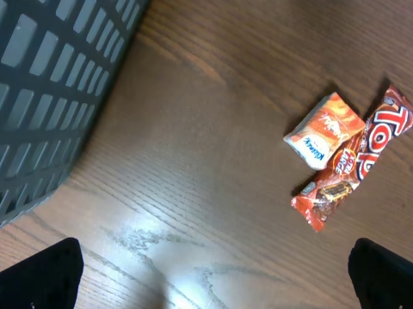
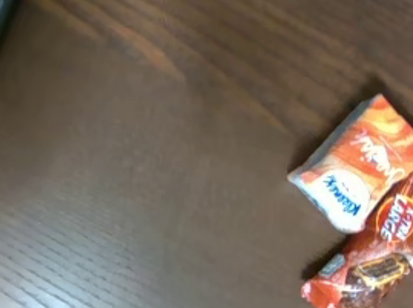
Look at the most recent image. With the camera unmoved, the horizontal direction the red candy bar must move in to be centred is left.
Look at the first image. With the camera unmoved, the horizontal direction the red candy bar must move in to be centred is left.
